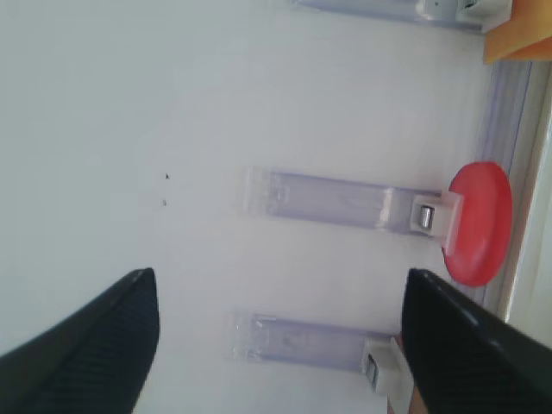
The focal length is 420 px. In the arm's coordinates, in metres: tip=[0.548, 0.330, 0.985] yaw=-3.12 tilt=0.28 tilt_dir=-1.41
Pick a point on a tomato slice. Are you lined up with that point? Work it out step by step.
Tomato slice: at (478, 222)
Spot straight below the gripper: (286, 199)
Error right in the image ≈ 0.117 m
Error up in the image ≈ -0.007 m
Image right, in the arm's axes = (cos(yaw), sin(yaw)) = (cos(-3.12), sin(-3.12)) = (-1.000, -0.022)
Image up, in the arm's axes = (-sin(yaw), cos(yaw)) = (0.022, -1.000)
Move = error right × image right + error up × image up = 0.117 × (-1.000, -0.022) + (-0.007) × (0.022, -1.000) = (-0.117, 0.004) m
New position = tip + move = (0.548, 0.330) + (-0.117, 0.004) = (0.431, 0.334) m
Distance to move = √((-0.117)² + 0.004²) = 0.117 m
Lined up (within 0.02 m)? 0.117 ≥ 0.02, so no
